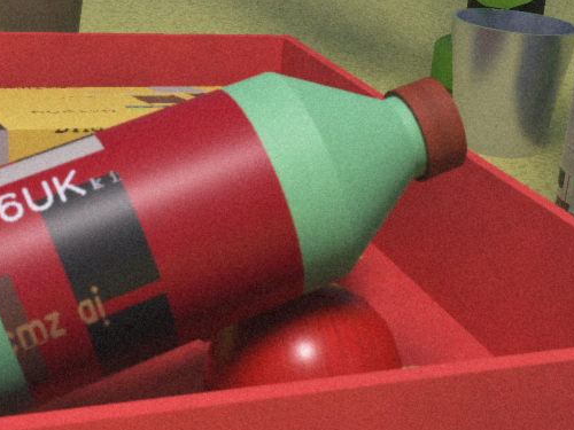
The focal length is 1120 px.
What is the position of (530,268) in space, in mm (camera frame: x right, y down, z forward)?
(94, 21, 427)

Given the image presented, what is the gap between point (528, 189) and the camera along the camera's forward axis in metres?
0.434

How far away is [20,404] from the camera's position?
29.8 cm

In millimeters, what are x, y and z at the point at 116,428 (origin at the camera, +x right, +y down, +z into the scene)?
(-39, 49, 258)

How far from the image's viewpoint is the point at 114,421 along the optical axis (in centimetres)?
25.7

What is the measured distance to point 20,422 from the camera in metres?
0.252

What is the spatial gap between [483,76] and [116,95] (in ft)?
0.880

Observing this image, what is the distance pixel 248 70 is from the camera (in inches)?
26.11

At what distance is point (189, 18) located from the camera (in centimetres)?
106.7

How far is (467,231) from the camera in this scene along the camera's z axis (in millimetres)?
471

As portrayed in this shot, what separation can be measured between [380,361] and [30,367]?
10.4cm

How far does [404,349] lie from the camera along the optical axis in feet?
1.497

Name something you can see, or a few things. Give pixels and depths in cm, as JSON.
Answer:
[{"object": "cup", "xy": [509, 77], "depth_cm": 70.2}, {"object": "bottle", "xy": [162, 229], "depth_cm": 29.2}]
